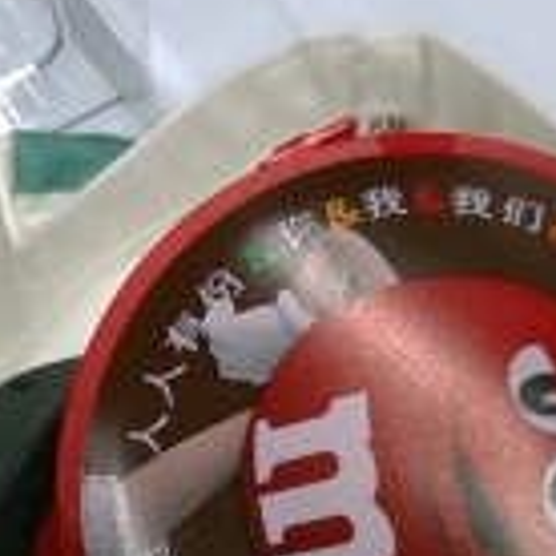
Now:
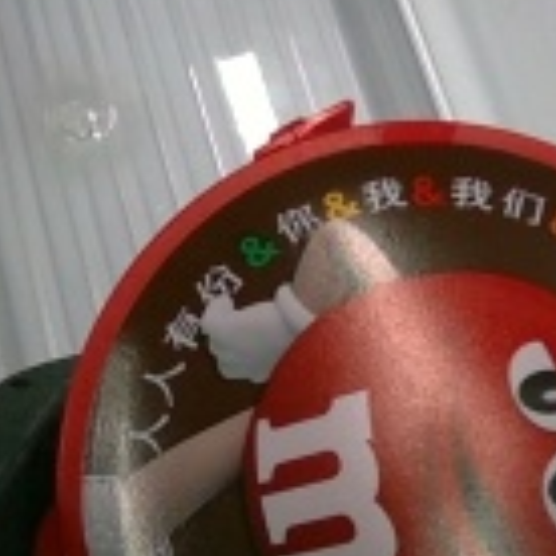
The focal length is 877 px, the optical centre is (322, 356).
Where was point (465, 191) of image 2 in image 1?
moved
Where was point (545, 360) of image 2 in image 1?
moved
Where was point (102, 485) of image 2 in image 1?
moved
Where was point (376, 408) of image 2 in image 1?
moved
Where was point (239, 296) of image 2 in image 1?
moved
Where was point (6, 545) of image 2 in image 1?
on the gripper
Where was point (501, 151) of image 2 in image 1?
on the gripper
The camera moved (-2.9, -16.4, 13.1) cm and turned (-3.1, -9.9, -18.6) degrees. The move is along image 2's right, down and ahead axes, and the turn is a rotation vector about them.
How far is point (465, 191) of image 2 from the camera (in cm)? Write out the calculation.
Match in image 1: it moved, so can't triangulate
Estimated depth ≈ 8.1 cm
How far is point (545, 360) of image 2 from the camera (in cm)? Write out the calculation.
Match in image 1: it moved, so can't triangulate
Estimated depth ≈ 7.9 cm
